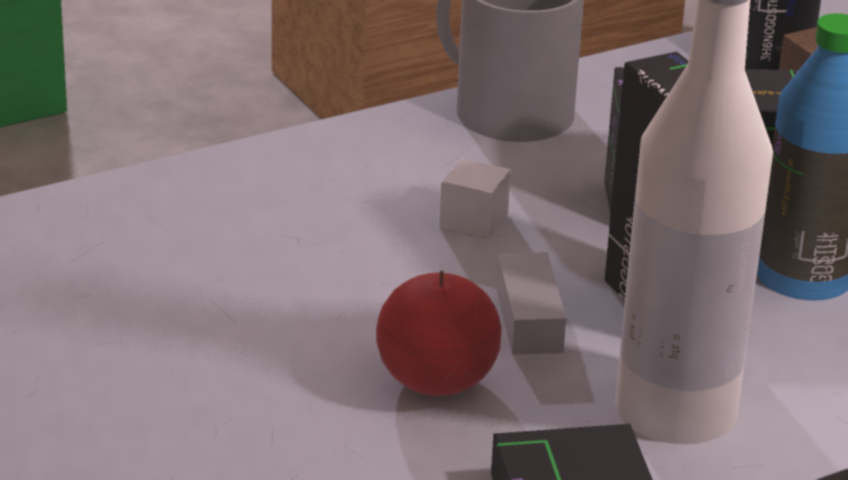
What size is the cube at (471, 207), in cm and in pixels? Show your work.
Actual size ≈ 5.0 cm
Edges: (466, 233), (482, 163)
Apparent size = √((482 - 466)² + (233 - 163)²) = 72 px
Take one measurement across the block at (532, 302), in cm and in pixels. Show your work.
Actual size ≈ 3.8 cm
Edges: (502, 309), (559, 296)
Apparent size = √((559 - 502)² + (309 - 296)²) = 58 px
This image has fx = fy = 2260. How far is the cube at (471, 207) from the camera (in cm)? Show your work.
Distance from the camera = focal length × actual size / apparent size = 2260 × 5.0 / 72 = 156.9 cm
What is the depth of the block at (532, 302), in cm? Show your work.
Distance from the camera = focal length × actual size / apparent size = 2260 × 3.8 / 58 = 148.1 cm
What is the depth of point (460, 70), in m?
1.689
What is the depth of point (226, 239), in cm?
155.1
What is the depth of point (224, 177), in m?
1.622
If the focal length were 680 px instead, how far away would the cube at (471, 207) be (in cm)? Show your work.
Distance from the camera = focal length × actual size / apparent size = 680 × 5.0 / 72 = 47.2 cm
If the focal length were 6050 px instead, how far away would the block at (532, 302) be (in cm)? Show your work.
Distance from the camera = focal length × actual size / apparent size = 6050 × 3.8 / 58 = 396.4 cm
